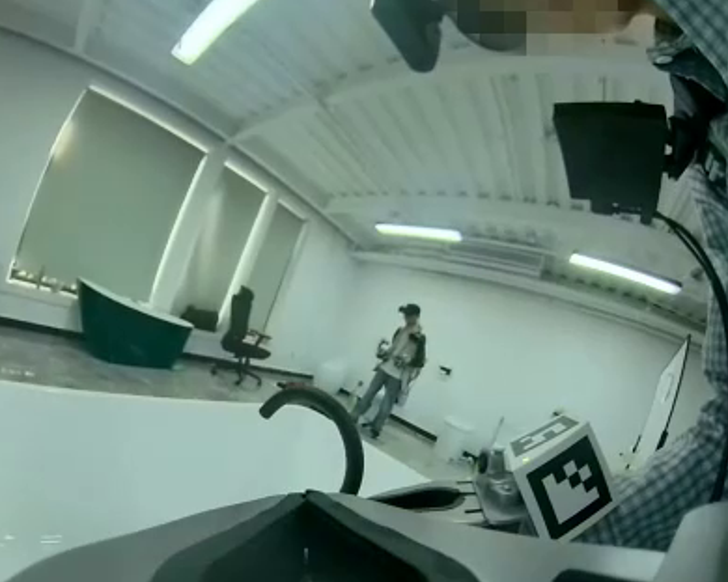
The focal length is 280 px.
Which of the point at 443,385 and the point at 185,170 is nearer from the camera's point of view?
the point at 185,170

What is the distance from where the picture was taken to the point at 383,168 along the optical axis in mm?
3828

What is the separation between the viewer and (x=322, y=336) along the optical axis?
583.8 centimetres

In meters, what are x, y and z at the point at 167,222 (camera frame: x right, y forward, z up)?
(-2.604, 3.277, 1.053)

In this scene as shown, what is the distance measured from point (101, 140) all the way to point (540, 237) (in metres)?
5.800

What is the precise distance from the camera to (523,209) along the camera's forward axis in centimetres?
335.7

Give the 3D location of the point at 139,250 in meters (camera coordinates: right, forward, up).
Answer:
(-2.883, 2.999, 0.666)

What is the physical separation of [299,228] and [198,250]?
198.2 centimetres

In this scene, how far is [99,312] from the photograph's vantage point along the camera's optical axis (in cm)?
204.3

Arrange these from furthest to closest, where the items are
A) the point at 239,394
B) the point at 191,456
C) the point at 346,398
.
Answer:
1. the point at 346,398
2. the point at 239,394
3. the point at 191,456

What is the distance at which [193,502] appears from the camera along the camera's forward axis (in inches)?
30.93

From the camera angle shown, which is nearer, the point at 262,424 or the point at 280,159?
the point at 262,424

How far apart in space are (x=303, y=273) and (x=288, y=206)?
1250 mm

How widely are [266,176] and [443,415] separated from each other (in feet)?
16.518

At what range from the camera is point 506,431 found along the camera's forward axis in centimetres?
412.6

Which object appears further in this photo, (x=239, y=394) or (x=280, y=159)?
(x=280, y=159)

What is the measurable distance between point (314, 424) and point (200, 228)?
3518 millimetres

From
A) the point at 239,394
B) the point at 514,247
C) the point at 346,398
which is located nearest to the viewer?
the point at 239,394

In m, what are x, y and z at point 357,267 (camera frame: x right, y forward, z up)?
(-0.138, 6.440, 0.524)

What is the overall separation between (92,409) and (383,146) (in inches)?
144.63

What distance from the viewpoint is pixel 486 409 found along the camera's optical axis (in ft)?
14.514

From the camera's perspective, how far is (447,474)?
10.242 ft

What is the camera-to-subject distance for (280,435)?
48.91 inches
